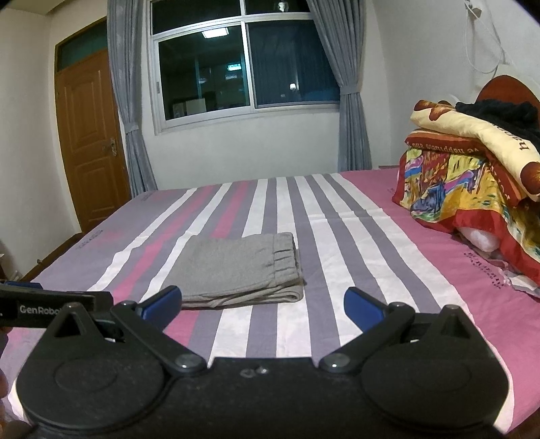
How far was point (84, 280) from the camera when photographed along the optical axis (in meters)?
0.58

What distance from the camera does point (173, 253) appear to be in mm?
693

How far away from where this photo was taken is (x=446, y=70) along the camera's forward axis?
1.01 meters

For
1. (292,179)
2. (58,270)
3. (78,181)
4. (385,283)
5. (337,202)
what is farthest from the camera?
(78,181)

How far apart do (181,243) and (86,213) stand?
233.0 centimetres

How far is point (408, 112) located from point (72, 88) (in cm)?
328.6

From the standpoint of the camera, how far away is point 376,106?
191.2 cm

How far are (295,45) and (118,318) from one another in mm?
2430

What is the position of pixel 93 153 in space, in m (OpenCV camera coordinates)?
(-1.752, -0.786, 2.031)

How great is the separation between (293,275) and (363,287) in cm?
14.7

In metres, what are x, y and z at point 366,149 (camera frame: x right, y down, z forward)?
(0.881, -0.712, 1.988)

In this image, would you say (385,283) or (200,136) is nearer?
(385,283)

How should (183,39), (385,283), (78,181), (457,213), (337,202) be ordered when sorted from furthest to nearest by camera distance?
(78,181), (183,39), (337,202), (457,213), (385,283)

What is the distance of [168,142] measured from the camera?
205.2cm

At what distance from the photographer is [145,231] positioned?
0.88 meters

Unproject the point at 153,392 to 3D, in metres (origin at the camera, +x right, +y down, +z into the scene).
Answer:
(-0.025, 0.035, 0.042)

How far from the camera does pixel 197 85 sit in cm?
194.7

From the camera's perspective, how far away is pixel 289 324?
40.7 cm

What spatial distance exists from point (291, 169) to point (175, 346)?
2.18 meters

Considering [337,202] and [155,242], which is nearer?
[155,242]

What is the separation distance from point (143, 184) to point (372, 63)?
2.36 m

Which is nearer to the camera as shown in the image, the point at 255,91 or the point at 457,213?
the point at 457,213

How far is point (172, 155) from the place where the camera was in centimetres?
209.3
